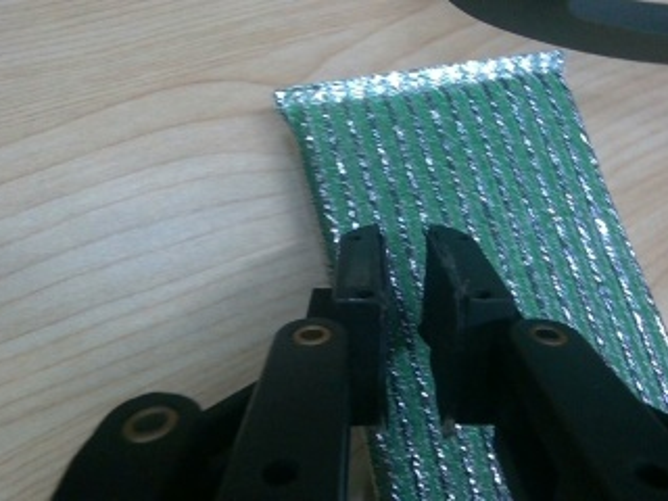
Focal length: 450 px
What is the distance between the camera and the green scrubbing cloth at <472, 197>, in millimetres? Format: JSON Answer: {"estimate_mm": 123}
Estimate how far from the lens pixel <151, 195> is. Give it in millimetres. Format: JSON Answer: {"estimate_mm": 137}
Which is closer to the camera if you compare pixel <575, 136> and pixel <506, 34>? Format: JSON Answer: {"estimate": "pixel <575, 136>"}
What's the range from the camera to pixel <111, 172>, in millimetres? Format: JSON Answer: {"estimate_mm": 139}
I'd like the distance from the camera to pixel <608, 276>. Give it in millimetres. Format: JSON Answer: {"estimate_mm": 116}
